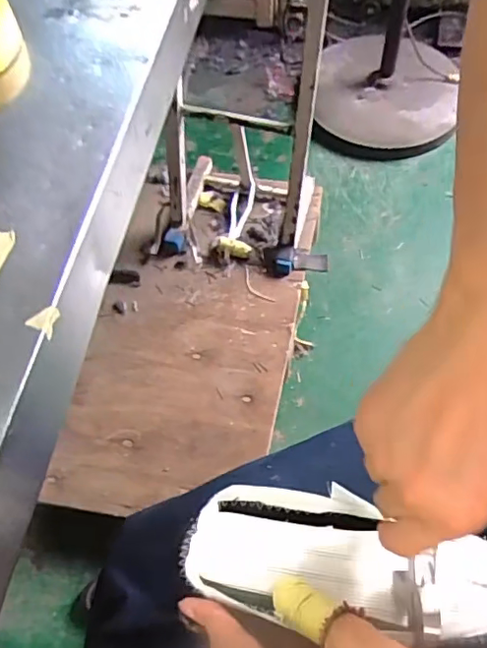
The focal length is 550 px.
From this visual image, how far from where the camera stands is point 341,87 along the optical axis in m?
1.573

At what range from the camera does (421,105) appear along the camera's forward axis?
1518 millimetres

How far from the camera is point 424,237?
4.338ft

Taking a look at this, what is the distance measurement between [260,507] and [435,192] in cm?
121.1

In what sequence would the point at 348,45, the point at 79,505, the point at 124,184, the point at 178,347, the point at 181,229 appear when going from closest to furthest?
1. the point at 124,184
2. the point at 79,505
3. the point at 178,347
4. the point at 181,229
5. the point at 348,45

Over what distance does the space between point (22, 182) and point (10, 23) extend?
0.156m

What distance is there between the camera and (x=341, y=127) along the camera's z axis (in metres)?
1.501

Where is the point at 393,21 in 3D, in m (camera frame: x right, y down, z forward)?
(0.403, -0.771, 1.607)

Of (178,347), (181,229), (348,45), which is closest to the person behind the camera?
(178,347)

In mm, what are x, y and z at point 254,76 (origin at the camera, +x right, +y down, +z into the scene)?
(41, -681, 1742)

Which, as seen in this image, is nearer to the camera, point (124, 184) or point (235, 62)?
point (124, 184)

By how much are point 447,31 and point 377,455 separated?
1786 millimetres

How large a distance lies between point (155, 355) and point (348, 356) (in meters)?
0.398

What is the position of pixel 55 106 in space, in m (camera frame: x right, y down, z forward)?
(-0.137, -0.154, 0.459)

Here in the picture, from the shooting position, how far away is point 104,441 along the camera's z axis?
0.959 m

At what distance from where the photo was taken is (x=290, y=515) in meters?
0.363

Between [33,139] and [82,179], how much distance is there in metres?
0.059

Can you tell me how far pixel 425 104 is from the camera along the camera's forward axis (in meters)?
1.520

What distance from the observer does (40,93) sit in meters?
0.471

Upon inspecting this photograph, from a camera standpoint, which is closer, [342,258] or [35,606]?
[35,606]

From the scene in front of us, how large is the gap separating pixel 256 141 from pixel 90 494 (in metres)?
0.998

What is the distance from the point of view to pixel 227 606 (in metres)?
0.301

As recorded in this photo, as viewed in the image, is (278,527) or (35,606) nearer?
(278,527)
